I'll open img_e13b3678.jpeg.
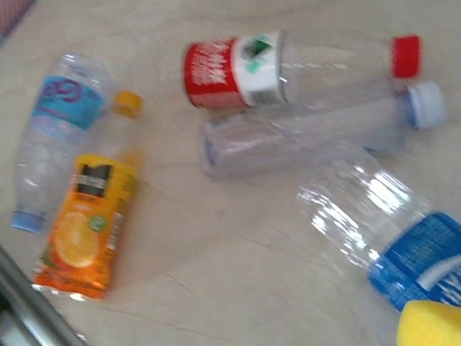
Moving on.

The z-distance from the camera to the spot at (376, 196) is 30.8cm.
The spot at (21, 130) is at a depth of 51.6cm.
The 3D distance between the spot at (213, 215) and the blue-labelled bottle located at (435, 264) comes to 18.2cm.
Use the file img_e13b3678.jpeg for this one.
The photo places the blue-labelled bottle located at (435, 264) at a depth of 23.2cm.
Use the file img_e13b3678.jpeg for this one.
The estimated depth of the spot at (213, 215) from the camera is 36.2cm.
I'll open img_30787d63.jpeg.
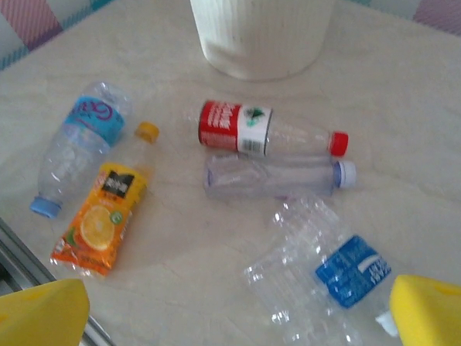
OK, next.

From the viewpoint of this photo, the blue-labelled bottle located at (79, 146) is 39.3cm away.
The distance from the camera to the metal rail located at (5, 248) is 38.6cm.
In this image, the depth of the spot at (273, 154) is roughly 39.2cm.
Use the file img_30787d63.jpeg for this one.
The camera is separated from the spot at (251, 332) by 31.4cm.
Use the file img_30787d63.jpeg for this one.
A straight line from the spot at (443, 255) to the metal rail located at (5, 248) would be 53.4cm long.
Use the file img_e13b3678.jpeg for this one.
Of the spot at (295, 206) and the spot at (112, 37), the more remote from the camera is the spot at (112, 37).
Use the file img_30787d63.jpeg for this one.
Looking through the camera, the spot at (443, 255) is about 34.1cm away.
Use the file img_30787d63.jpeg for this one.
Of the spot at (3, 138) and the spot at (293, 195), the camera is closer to the spot at (293, 195).
